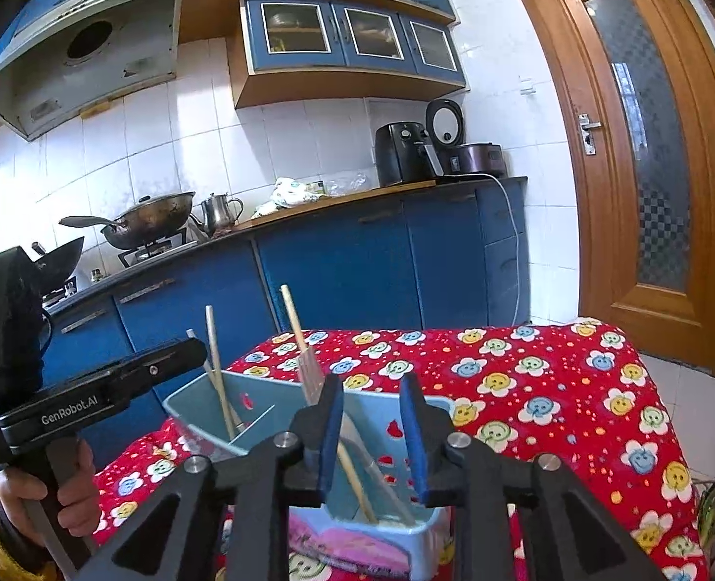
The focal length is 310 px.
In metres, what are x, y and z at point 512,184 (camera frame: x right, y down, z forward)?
(0.707, -0.499, 1.208)

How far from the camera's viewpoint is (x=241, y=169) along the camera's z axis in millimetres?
1104

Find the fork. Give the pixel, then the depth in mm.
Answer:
[312,377], 170 mm

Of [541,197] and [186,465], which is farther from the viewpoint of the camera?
[541,197]

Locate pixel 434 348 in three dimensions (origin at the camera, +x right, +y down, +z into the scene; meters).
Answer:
(0.099, 0.075, 0.378)

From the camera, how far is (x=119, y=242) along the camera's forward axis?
26.36 inches

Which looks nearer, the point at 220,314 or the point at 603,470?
the point at 603,470

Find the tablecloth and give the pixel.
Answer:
(542,388)

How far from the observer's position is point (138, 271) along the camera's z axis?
555 mm

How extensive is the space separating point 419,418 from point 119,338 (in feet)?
2.47

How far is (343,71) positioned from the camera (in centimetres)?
94.3

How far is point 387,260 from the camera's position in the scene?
2.996ft

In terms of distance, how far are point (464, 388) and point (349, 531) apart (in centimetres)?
20.9

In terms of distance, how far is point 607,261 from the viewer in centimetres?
97.4

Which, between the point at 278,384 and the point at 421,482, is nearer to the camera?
the point at 421,482

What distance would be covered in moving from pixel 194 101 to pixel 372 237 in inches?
37.90

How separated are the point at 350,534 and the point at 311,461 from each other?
8.7 cm

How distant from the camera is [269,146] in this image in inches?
45.05

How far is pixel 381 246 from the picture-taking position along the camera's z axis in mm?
893
